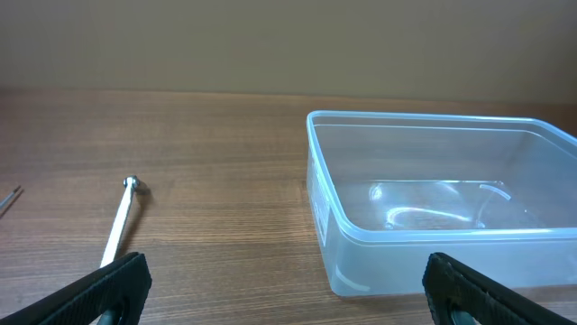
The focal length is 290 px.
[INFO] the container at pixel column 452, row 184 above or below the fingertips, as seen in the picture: above
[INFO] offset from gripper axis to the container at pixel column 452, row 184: 8.9 inches to the right, then 5.2 inches down
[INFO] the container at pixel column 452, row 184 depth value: 15.9 inches
